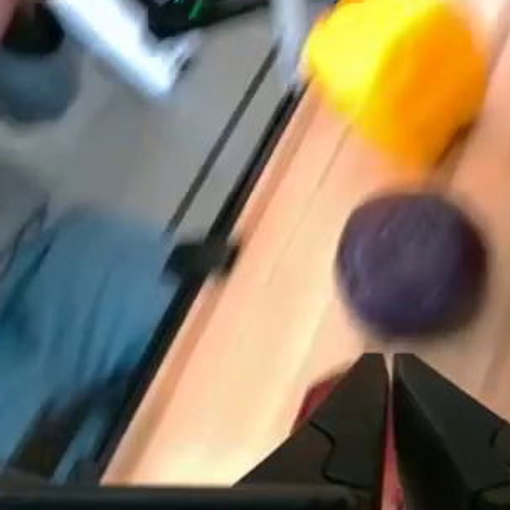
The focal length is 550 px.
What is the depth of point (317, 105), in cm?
36.7
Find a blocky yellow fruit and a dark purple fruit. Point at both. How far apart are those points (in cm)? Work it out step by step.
Blocky yellow fruit: pixel (391, 56), depth ≈ 22.5 cm
Dark purple fruit: pixel (411, 265), depth ≈ 19.2 cm
Gap across the image ≈ 8.7 cm
Depth gap = 22.5 − 19.2 = 3.3 cm
Straight-line distance = √(gap across the image² + depth gap²) = √(8.7² + 3.3²) = 9.3 cm
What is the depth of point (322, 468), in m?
0.063
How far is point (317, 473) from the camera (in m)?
0.062
